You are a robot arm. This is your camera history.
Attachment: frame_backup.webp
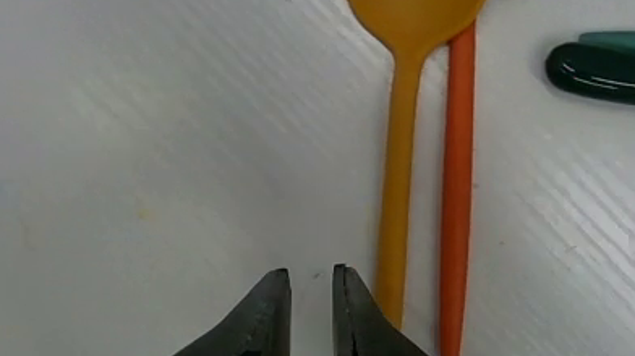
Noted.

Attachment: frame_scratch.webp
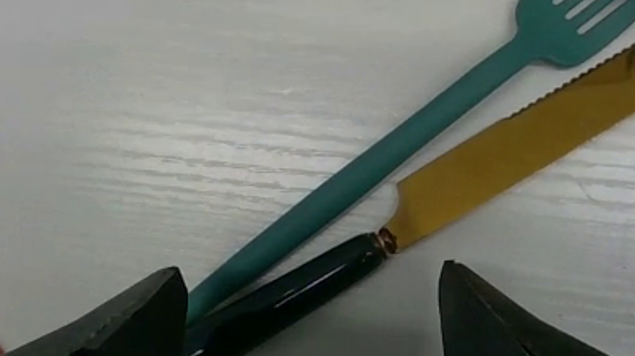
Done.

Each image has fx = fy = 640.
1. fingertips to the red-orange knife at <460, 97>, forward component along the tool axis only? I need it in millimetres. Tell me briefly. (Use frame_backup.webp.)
About 53 mm, forward only.
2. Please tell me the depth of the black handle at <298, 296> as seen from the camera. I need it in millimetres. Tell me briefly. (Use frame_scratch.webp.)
It's 156 mm away.
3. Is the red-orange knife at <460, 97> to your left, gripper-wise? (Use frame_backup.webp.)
No
